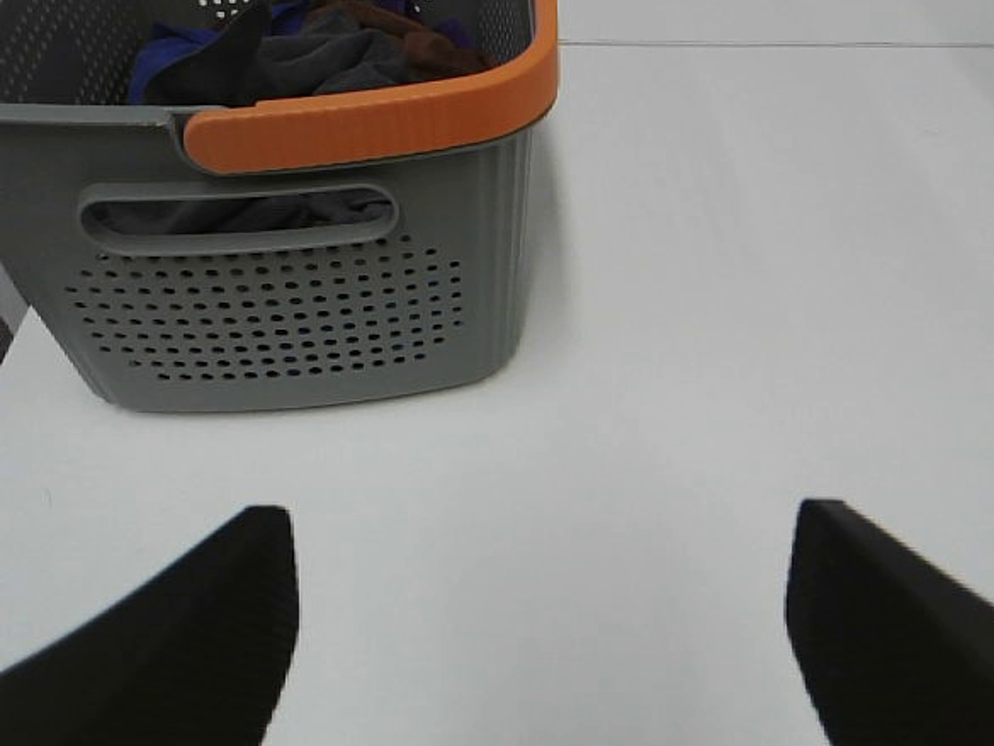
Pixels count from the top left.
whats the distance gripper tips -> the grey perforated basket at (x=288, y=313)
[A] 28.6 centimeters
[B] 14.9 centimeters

A

